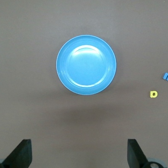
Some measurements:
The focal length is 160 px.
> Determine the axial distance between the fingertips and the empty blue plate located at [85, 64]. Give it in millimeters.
approximately 396 millimeters
